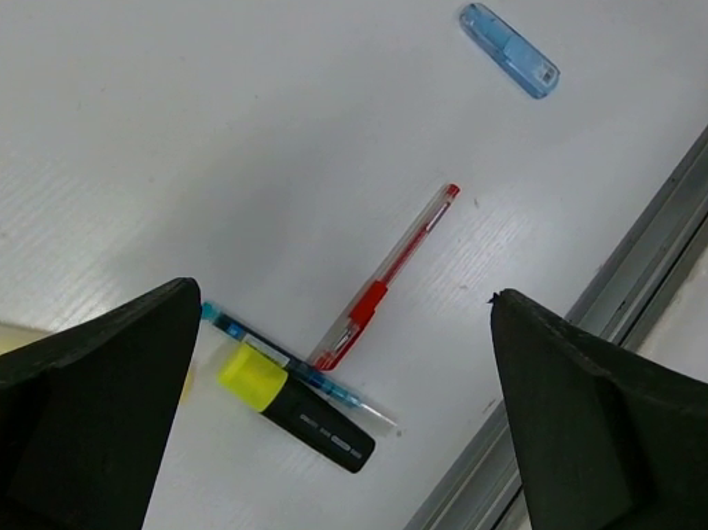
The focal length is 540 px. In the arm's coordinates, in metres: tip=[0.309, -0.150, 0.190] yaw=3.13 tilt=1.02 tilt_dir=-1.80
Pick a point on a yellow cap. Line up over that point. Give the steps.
Yellow cap: pixel (249, 375)
Going straight down, the gripper lands at: (255, 293)
Error right in the picture ≈ -0.004 m
Error up in the picture ≈ -0.046 m
Picture right, in the arm's axes = (cos(yaw), sin(yaw)) = (cos(3.13), sin(3.13)) = (-1.000, 0.012)
Picture up, in the arm's axes = (-sin(yaw), cos(yaw)) = (-0.012, -1.000)
Move = error right * picture right + error up * picture up = -0.004 * (-1.000, 0.012) + (-0.046) * (-0.012, -1.000) = (0.005, 0.046) m
Target = tip + move = (0.309, -0.150) + (0.005, 0.046) = (0.314, -0.104) m
Distance to move = sqrt(0.005^2 + 0.046^2) = 0.046 m
Already lined up (within 0.02 m)? 0.046 >= 0.02, so no
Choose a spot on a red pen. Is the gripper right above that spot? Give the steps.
Red pen: pixel (347, 328)
Going straight down, the gripper lands at: (255, 293)
Error right in the picture ≈ 0.056 m
Error up in the picture ≈ -0.022 m
Picture right, in the arm's axes = (cos(yaw), sin(yaw)) = (cos(3.13), sin(3.13)) = (-1.000, 0.012)
Picture up, in the arm's axes = (-sin(yaw), cos(yaw)) = (-0.012, -1.000)
Move = error right * picture right + error up * picture up = 0.056 * (-1.000, 0.012) + (-0.022) * (-0.012, -1.000) = (-0.056, 0.023) m
Target = tip + move = (0.309, -0.150) + (-0.056, 0.023) = (0.253, -0.127) m
Distance to move = sqrt((-0.056)^2 + 0.023^2) = 0.061 m
Lined up (within 0.02 m)? 0.061 >= 0.02, so no
